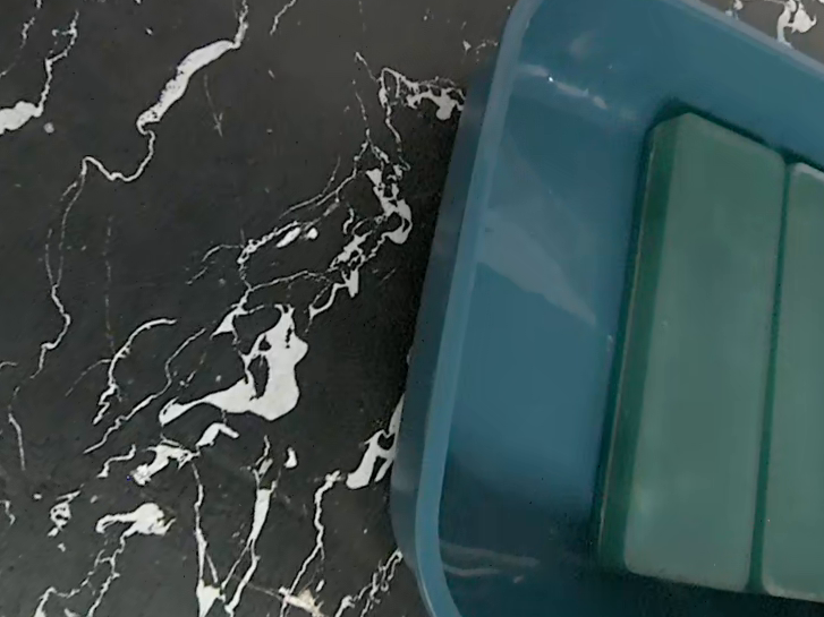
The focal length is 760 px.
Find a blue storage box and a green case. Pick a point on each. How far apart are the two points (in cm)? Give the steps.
Blue storage box: pixel (617, 54), depth ≈ 34.0 cm
Green case: pixel (685, 446), depth ≈ 33.0 cm
Gap in the image plane ≈ 16.4 cm
Depth gap = 34.0 - 33.0 = 1.0 cm
Distance = √(gap in the image plane² + depth gap²) = √(16.4² + 1.0²) = 16.4 cm
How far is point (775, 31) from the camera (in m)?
0.440
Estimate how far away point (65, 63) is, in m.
0.273
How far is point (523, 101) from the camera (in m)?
0.351
